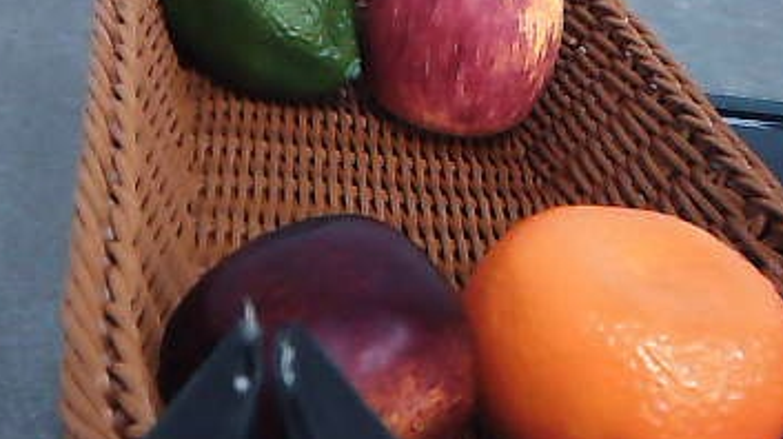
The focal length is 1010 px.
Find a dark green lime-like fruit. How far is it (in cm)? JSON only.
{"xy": [258, 5], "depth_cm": 34.8}
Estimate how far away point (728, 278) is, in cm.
23.4
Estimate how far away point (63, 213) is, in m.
0.318
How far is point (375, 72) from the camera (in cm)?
36.2
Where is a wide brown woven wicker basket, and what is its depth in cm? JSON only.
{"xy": [125, 251], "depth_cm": 21.4}
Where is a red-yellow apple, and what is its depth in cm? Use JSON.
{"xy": [466, 34], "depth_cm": 33.8}
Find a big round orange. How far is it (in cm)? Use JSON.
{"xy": [628, 351], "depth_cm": 21.5}
